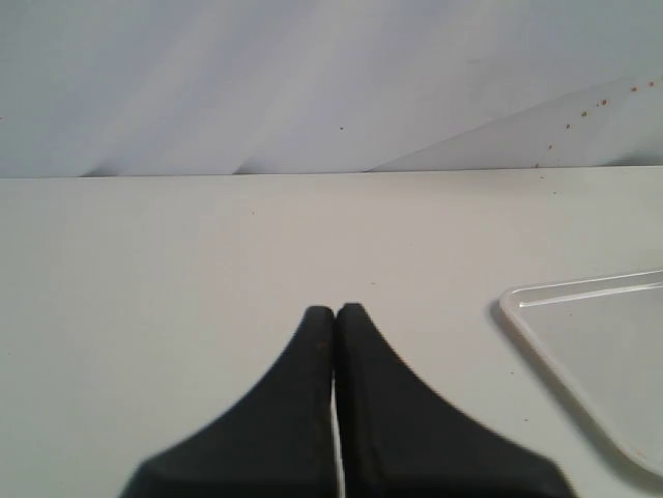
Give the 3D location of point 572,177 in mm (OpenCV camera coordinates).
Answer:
(337, -67, 714)

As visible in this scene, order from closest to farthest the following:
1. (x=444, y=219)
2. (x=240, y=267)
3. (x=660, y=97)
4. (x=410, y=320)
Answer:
1. (x=410, y=320)
2. (x=240, y=267)
3. (x=444, y=219)
4. (x=660, y=97)

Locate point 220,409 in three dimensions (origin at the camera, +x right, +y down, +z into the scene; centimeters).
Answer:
(-7.7, 12.8, 36.0)

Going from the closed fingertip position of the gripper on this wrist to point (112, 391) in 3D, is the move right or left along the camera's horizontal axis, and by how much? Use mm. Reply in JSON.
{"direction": "left", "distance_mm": 160}

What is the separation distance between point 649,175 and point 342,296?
0.51 metres

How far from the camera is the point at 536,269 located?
512 millimetres

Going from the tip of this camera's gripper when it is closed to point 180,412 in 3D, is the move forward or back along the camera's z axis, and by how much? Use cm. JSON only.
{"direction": "forward", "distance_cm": 23.8}

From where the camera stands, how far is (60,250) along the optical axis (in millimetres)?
552

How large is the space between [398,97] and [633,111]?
0.33 metres

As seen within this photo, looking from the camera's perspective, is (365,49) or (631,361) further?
(365,49)

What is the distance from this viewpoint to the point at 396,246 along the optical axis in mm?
555

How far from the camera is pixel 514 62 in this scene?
2.200 feet

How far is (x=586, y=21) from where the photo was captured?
64.4 centimetres

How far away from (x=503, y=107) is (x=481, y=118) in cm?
3.3

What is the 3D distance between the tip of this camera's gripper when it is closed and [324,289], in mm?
366

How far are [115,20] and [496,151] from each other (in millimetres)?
531

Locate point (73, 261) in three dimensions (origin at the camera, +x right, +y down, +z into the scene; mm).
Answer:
(-265, 37, 531)

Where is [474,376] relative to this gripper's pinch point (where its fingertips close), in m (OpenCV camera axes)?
(0.107, 0.081, 0.265)

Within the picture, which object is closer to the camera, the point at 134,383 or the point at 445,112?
the point at 134,383

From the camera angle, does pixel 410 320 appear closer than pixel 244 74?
Yes

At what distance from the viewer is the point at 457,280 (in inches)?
19.50

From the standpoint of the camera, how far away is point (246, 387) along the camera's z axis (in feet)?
1.24

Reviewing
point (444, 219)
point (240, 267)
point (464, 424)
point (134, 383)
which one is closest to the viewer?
point (464, 424)

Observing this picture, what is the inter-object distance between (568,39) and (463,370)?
0.48m

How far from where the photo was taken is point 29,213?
2.068ft

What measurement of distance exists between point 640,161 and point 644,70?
5.55 inches

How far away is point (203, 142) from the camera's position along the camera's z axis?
713 mm
